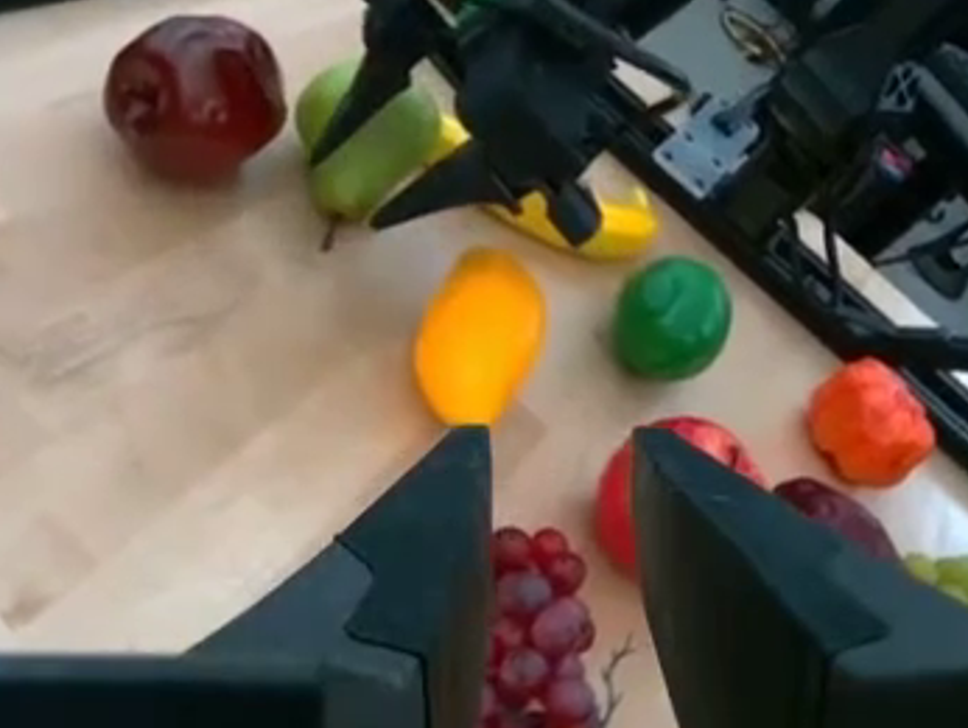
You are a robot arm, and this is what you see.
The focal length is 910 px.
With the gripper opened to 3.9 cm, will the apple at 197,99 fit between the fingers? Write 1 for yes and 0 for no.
0

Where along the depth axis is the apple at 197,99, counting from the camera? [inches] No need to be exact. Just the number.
16

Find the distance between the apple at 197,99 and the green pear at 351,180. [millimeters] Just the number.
93

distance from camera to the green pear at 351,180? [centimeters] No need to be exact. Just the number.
47

